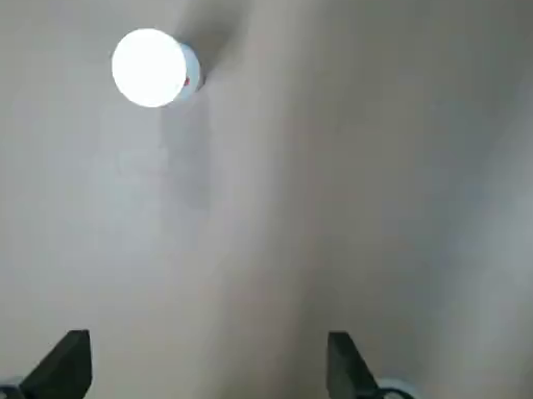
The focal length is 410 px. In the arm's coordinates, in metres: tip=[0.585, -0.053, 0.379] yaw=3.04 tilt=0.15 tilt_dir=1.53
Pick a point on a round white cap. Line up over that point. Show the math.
Round white cap: pixel (149, 70)
Going straight down, the gripper lands at: (228, 167)
Error right in the picture ≈ -0.057 m
Error up in the picture ≈ 0.110 m
Picture right, in the arm's axes = (cos(yaw), sin(yaw)) = (cos(3.04), sin(3.04)) = (-0.995, 0.101)
Picture up, in the arm's axes = (-sin(yaw), cos(yaw)) = (-0.101, -0.995)
Move = error right × picture right + error up × picture up = -0.057 × (-0.995, 0.101) + 0.110 × (-0.101, -0.995) = (0.046, -0.115) m
New position = tip + move = (0.585, -0.053) + (0.046, -0.115) = (0.631, -0.168) m
Length of the move = √(0.046² + (-0.115)²) = 0.124 m
Lined up before the move (within 0.02 m)? 0.124 ≥ 0.02, so no
